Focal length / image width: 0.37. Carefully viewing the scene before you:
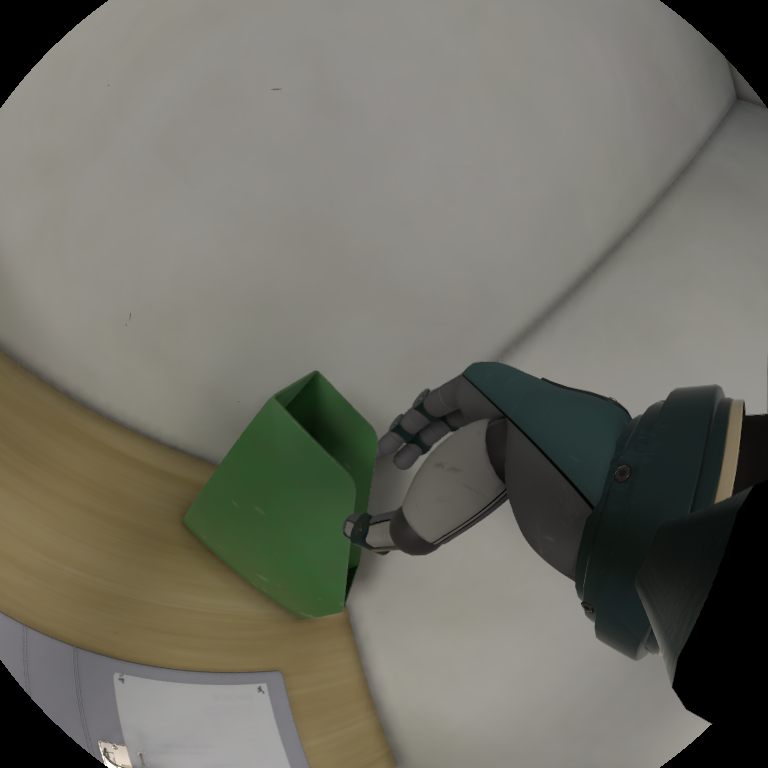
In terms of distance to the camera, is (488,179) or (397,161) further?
(488,179)

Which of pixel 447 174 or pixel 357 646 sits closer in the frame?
pixel 447 174

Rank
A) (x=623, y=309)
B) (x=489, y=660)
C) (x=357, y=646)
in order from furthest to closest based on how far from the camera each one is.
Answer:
(x=357, y=646) > (x=623, y=309) > (x=489, y=660)

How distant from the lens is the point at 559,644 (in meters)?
0.189

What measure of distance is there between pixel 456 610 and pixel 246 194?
56.1 centimetres

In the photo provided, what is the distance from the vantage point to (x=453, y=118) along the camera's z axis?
0.653 feet

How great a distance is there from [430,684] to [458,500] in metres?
0.448

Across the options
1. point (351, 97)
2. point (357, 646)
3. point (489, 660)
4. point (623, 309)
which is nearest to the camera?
point (351, 97)

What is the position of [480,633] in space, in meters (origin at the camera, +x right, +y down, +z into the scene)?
(0.129, 0.334, 0.262)

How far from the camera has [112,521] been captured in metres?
0.228

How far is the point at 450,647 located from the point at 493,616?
0.085 m

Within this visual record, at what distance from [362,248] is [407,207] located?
67mm

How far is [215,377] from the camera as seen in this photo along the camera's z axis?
0.335 meters

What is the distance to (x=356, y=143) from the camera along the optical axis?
0.205 m

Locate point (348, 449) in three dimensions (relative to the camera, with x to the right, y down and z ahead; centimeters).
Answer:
(-4.2, 7.7, 32.7)

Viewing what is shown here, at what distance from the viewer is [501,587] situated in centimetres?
28.3

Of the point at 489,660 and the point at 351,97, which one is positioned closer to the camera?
the point at 351,97

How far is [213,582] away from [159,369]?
31.3 centimetres

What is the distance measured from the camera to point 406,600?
1.178ft

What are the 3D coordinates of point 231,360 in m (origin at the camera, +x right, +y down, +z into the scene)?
(-0.194, -0.030, 0.327)

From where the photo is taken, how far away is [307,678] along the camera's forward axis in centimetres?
25.5

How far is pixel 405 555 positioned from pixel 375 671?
240 millimetres

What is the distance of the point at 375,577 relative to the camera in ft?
1.370
